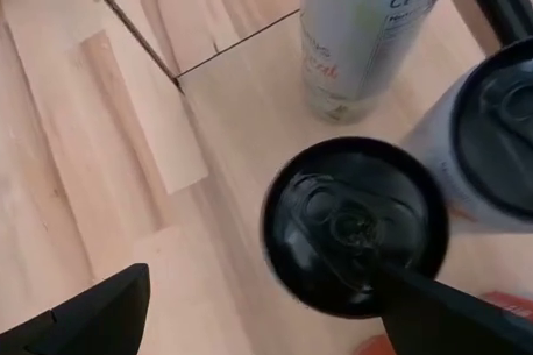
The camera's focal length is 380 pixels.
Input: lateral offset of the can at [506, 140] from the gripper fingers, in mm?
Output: 68 millimeters right
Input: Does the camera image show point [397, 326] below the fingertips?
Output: Yes
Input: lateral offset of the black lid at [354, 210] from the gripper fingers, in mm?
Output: 25 millimeters right
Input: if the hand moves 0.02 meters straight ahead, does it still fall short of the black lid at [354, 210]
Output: No
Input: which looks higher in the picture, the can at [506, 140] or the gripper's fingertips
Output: The can at [506, 140]
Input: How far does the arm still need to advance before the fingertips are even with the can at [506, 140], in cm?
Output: 1.2 centimeters
